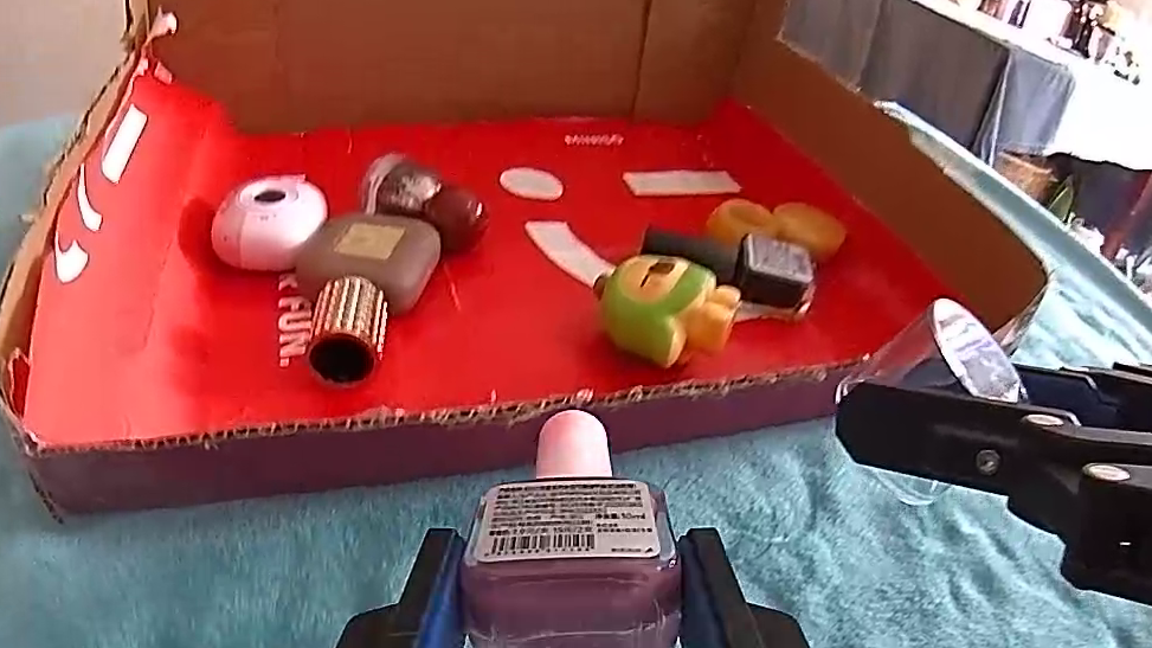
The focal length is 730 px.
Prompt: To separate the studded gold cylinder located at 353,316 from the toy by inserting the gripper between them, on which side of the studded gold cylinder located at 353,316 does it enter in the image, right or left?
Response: right

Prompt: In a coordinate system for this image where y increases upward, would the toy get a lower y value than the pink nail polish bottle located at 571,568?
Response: no

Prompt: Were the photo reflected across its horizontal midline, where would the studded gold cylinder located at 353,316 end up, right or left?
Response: left

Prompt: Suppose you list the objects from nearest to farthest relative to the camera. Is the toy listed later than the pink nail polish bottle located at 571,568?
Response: yes

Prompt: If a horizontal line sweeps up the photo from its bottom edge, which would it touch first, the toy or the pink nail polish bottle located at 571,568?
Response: the pink nail polish bottle

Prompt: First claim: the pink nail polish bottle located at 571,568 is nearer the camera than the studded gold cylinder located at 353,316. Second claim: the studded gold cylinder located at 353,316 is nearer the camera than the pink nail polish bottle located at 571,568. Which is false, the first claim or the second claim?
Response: the second claim

